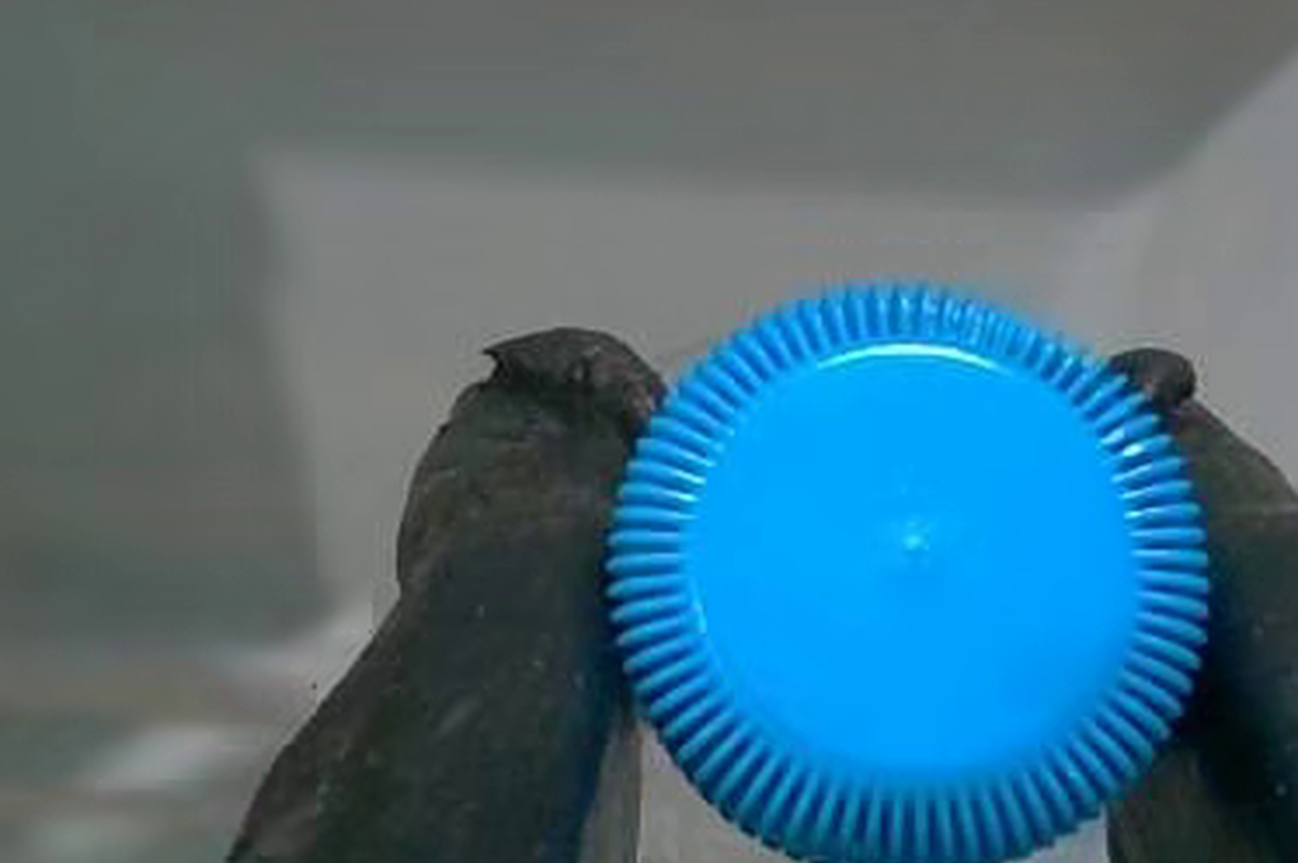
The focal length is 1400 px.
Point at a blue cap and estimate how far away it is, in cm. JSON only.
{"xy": [906, 551], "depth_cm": 7.3}
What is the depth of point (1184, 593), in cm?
7.2
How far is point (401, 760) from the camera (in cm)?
6.1
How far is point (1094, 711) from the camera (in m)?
0.071
